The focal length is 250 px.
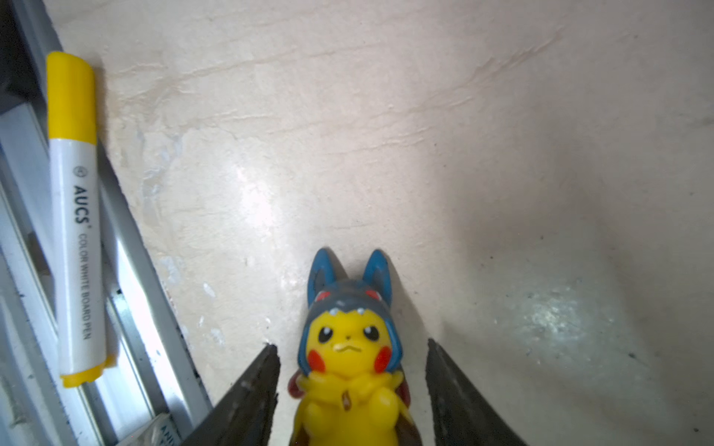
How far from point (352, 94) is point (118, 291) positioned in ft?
0.48

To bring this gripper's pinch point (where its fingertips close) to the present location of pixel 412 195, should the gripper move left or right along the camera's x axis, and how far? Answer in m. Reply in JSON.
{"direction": "right", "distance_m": 0.028}

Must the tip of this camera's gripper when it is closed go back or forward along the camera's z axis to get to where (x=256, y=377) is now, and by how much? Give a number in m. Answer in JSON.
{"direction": "back", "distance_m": 0.019}

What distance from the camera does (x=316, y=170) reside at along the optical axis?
11.8cm

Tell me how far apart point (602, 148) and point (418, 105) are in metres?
0.08

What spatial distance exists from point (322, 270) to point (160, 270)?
0.08 meters

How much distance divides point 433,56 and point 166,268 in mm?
157

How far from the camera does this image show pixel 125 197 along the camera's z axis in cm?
12.4

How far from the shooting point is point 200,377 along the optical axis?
12.5 cm

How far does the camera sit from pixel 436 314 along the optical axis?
0.12 metres

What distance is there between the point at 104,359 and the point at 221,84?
0.13 meters

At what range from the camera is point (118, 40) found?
0.12 meters

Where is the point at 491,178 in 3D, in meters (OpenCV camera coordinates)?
(0.063, -0.018, 0.114)

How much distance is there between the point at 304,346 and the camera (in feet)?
0.28

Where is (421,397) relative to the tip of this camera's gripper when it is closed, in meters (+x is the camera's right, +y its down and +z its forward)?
(0.032, 0.026, 0.021)

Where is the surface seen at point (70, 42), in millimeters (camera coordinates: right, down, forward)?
(-139, -82, 124)

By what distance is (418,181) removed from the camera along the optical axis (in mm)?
115

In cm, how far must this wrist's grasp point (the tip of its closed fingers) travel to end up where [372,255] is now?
4.1

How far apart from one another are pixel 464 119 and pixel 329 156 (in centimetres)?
6.4

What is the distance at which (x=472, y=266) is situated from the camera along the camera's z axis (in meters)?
0.11

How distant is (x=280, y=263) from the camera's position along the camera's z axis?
119mm

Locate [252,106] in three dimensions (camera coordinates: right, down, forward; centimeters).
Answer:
(-4.8, -5.0, 11.9)
